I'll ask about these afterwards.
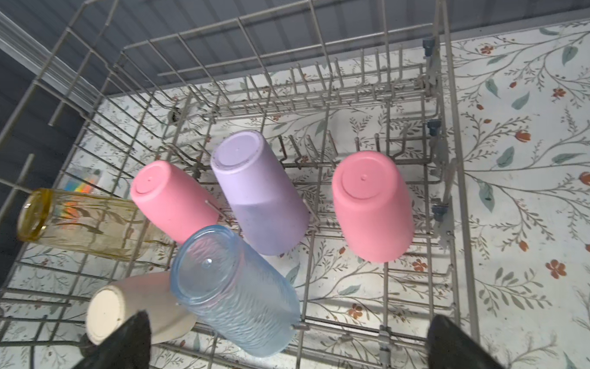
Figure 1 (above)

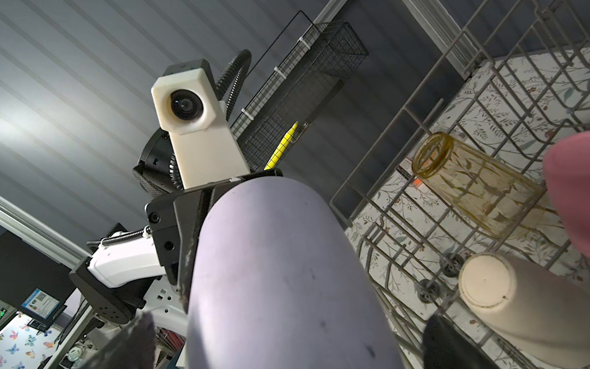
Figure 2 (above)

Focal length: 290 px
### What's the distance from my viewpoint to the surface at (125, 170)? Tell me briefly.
70.4 centimetres.

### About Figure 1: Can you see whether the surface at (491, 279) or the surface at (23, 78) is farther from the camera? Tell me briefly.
the surface at (23, 78)

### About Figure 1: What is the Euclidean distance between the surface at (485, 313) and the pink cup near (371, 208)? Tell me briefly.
The distance is about 18.3 centimetres.

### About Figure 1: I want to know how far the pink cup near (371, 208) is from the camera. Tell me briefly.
It's 24.6 centimetres away.

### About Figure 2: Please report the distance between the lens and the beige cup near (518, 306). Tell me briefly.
That's 24.8 centimetres.

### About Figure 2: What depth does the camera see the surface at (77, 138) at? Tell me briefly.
Approximately 66.5 centimetres.

